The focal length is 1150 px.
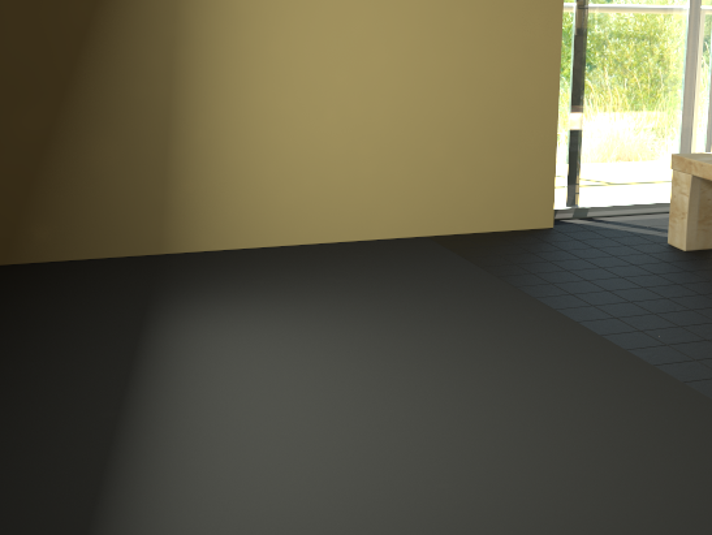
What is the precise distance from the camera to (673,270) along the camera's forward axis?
178 inches

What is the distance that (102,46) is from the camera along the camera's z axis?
445 cm

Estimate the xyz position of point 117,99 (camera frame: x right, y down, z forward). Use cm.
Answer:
(-91, -65, 451)

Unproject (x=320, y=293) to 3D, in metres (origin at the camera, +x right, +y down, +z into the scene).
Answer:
(-0.12, 0.09, 4.17)

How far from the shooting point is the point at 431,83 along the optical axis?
16.1 ft

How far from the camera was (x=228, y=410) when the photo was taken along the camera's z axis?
10.1ft

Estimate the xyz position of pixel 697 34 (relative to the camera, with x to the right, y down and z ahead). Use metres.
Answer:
(1.66, -1.14, 5.47)

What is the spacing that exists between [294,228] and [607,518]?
2625 mm

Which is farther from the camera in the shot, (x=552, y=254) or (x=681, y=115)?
(x=681, y=115)

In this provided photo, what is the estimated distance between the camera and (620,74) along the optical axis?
5.39 metres

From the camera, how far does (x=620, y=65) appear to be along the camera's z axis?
17.7ft

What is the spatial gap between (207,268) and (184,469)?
6.03ft

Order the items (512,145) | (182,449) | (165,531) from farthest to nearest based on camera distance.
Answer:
(512,145), (182,449), (165,531)

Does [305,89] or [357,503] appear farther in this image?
[305,89]

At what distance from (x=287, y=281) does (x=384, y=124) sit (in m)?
0.94

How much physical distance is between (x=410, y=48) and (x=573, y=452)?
8.12 ft

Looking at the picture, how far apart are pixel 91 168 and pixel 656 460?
264cm

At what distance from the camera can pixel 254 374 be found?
3.35 meters

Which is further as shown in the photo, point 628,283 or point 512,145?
point 512,145

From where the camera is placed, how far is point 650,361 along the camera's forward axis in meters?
3.46

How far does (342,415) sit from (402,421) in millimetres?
158

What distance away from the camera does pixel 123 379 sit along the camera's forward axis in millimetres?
3309

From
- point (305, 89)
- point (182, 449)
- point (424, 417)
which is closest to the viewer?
point (182, 449)
